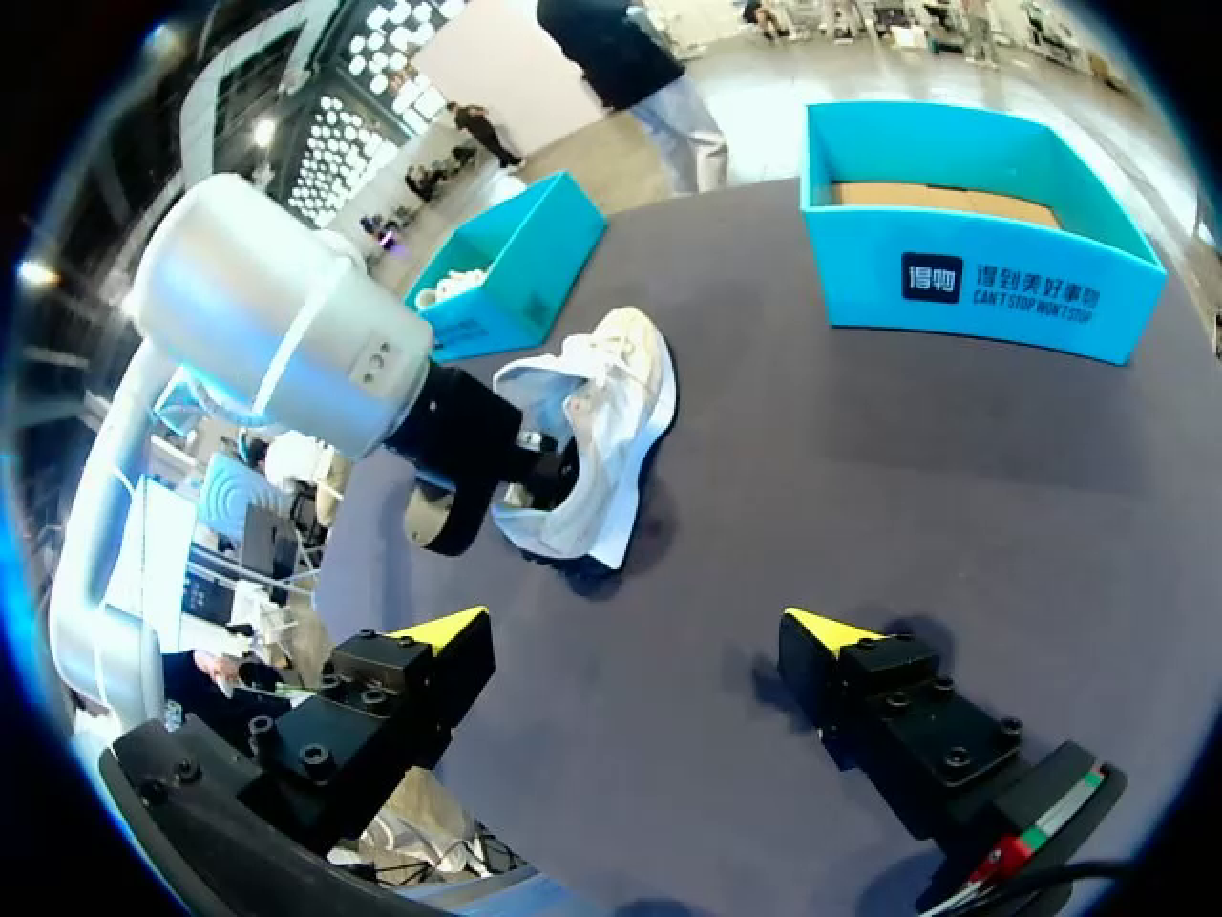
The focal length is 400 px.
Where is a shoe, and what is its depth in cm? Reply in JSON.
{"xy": [608, 430], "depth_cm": 34.2}
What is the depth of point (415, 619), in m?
0.49
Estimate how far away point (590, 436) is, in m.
0.33
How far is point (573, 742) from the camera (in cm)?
31.5
